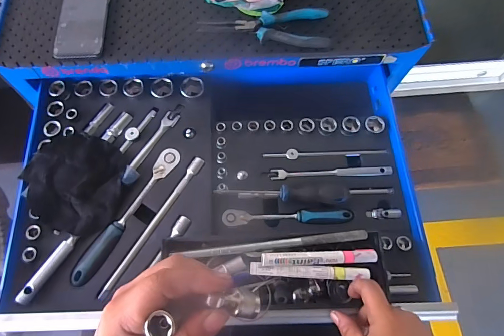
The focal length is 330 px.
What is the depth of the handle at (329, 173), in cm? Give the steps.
Edges: (267, 175), (393, 171)
Real size across the line of sight ≈ 19.6 cm
Size in the image = √((393 − 267)² + (175 − 171)²) = 126 px
Depth = focal length × real size ÷ size in the image = 330 × 19.6 ÷ 126 = 51.3 cm
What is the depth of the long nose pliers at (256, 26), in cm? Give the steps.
Edges: (198, 22), (330, 43)
Real size across the line of sight ≈ 20.4 cm
Size in the image = √((330 − 198)² + (43 − 22)²) = 134 px
Depth = focal length × real size ÷ size in the image = 330 × 20.4 ÷ 134 = 50.2 cm
